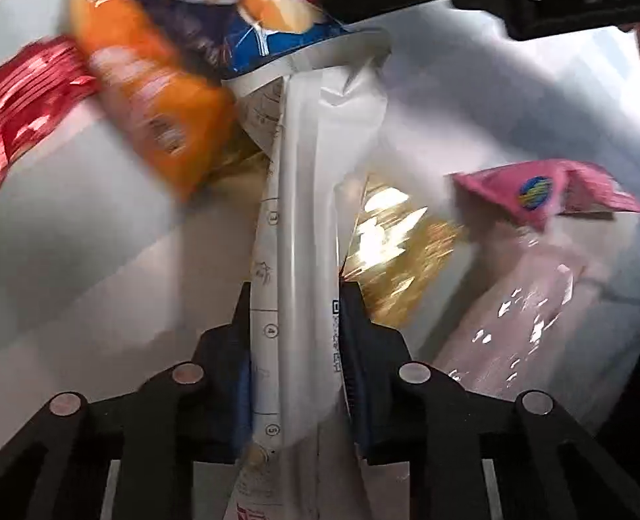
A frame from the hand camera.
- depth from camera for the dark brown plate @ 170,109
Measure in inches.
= can't see any dark brown plate
